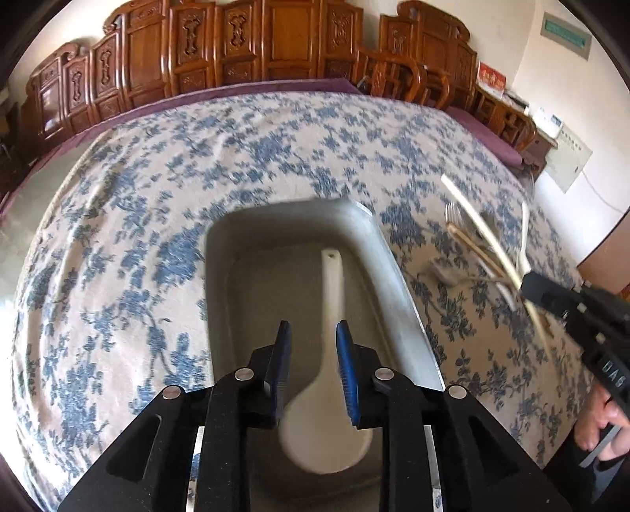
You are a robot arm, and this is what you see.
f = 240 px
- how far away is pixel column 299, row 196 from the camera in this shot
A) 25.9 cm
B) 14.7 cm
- A) 25.9 cm
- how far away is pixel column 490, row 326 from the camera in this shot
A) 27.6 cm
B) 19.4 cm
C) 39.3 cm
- B) 19.4 cm
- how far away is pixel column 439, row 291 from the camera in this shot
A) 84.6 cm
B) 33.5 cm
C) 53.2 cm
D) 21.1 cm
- D) 21.1 cm
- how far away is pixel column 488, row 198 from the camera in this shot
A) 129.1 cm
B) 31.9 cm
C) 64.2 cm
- B) 31.9 cm
